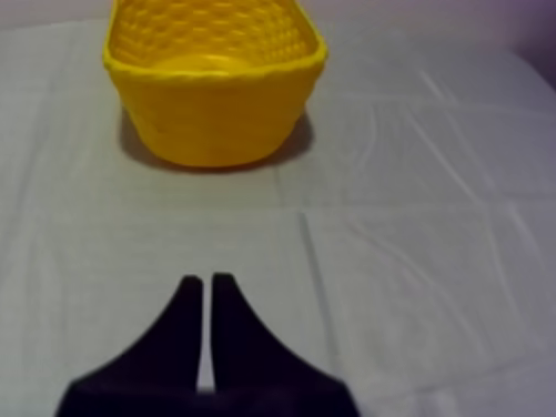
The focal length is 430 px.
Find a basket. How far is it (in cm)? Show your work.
Position in the image: (215, 110)
Edge pixels: (113, 83), (315, 83)
Size in pixels = 315 - 113 = 202 px
Actual size ~ 15.4 cm
Depth = focal length * actual size / size in pixels = 430 * 15.4 / 202 = 32.8 cm
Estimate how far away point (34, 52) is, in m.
0.493
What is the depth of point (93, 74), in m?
0.459
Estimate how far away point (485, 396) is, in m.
0.242
